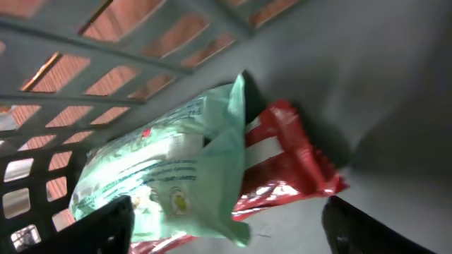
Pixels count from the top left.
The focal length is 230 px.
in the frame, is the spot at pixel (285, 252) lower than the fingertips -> Yes.
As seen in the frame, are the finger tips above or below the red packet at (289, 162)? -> In the frame, the finger tips are below the red packet at (289, 162).
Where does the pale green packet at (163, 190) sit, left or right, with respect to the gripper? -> Pretty sure it's left.
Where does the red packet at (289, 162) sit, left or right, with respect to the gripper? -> Pretty sure it's right.
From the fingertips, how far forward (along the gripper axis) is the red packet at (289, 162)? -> Approximately 0.011 m.
